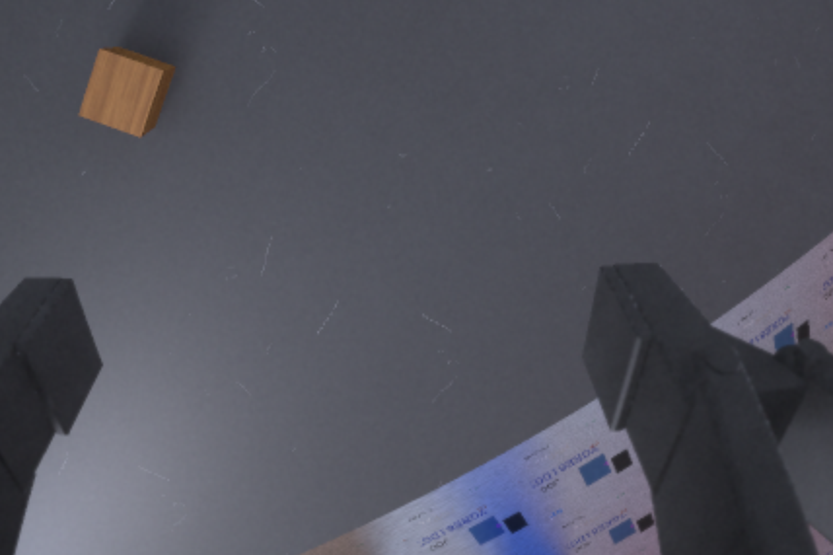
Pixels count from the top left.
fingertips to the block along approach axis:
27.3 cm
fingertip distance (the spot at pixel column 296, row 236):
35.4 cm
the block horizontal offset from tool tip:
left by 15.1 cm
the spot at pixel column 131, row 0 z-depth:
36.5 cm
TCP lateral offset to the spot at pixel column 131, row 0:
left by 16.4 cm
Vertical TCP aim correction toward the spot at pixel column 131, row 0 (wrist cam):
up
